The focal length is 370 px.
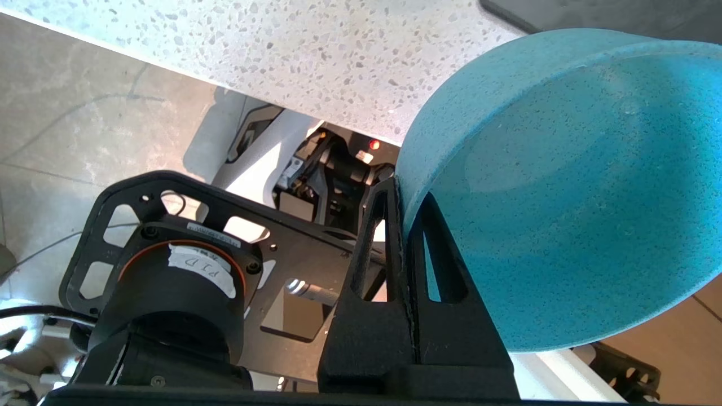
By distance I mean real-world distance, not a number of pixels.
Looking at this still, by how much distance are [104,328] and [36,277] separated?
130.2 cm

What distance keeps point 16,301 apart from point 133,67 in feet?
2.975

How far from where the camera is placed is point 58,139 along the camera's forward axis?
3.161ft

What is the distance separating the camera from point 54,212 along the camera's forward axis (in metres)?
1.059

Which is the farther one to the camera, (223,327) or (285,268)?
(285,268)

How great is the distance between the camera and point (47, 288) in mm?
1179

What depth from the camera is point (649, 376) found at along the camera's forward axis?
22.78 inches

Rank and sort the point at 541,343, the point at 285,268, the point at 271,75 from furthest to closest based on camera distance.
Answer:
the point at 285,268 > the point at 271,75 > the point at 541,343

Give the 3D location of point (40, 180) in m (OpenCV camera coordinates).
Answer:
(-0.888, -0.077, 1.006)

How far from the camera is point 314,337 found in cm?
35.1

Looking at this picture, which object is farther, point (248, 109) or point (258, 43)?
point (248, 109)

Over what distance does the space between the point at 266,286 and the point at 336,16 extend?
8.49 inches

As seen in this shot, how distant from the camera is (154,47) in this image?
0.201 meters

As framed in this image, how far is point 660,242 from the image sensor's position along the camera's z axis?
0.158 metres

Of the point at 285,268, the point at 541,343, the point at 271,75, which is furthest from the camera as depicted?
the point at 285,268

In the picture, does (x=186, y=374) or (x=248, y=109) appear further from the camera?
(x=248, y=109)

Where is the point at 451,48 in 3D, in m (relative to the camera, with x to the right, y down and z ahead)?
(0.058, -0.102, 0.233)

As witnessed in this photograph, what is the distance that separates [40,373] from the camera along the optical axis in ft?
4.709

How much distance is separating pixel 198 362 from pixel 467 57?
0.788ft

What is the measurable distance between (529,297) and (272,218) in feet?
0.650

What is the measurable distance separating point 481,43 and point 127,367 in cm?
26.5

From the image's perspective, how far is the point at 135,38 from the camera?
197 mm

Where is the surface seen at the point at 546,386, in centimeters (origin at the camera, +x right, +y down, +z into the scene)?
(14.5, 13.9, 28.1)
